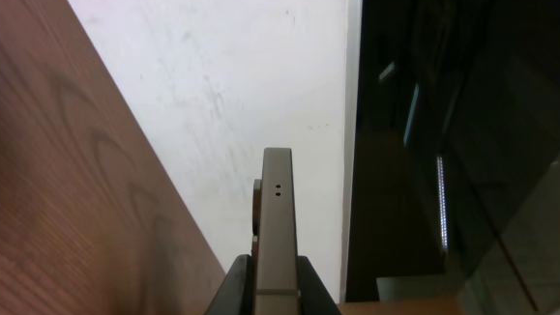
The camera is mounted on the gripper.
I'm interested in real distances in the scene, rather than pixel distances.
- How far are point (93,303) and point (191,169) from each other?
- Close to 0.295 meters.
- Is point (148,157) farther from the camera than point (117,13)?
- yes
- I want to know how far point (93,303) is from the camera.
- Roughly 0.400 meters.
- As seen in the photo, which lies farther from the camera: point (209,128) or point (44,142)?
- It's point (209,128).
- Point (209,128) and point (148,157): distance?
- Close to 0.127 meters.
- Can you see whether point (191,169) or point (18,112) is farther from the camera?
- That's point (191,169).
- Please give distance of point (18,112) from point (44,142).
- I'd say 0.041 meters.
